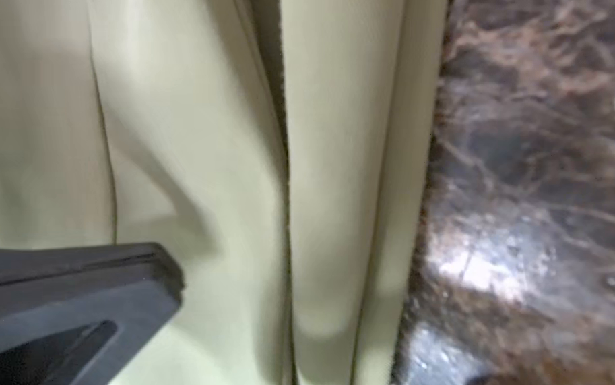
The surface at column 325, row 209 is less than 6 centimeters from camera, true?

No.

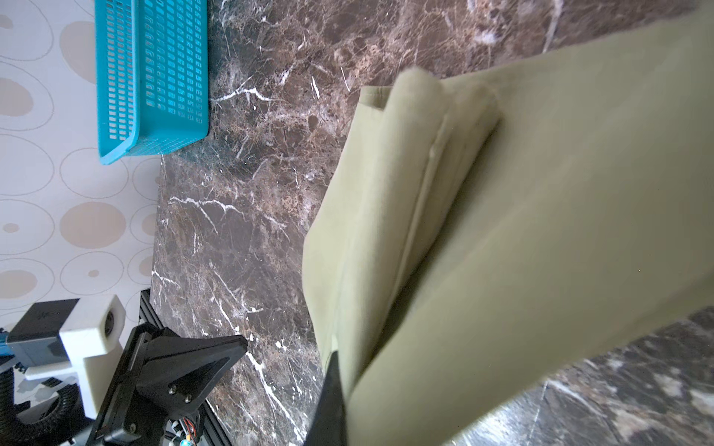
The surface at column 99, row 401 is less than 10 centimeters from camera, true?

No.

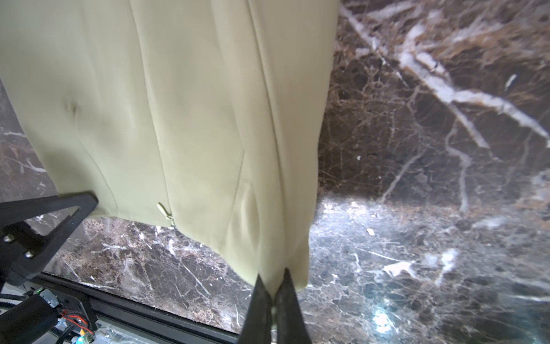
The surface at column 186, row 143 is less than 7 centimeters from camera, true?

No.

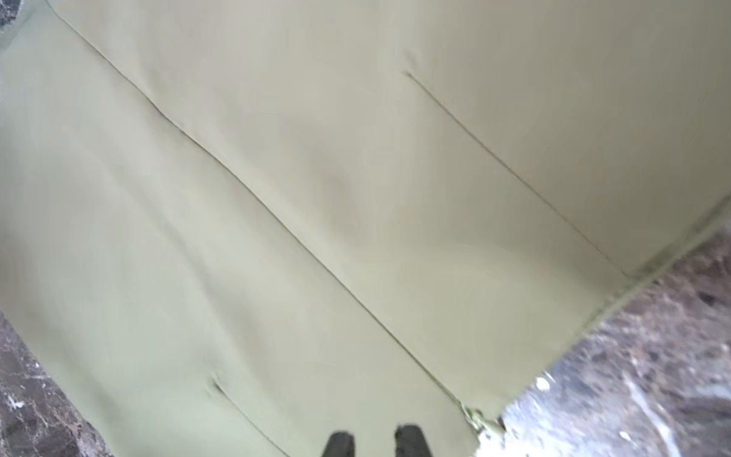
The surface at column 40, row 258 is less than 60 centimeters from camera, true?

Yes.

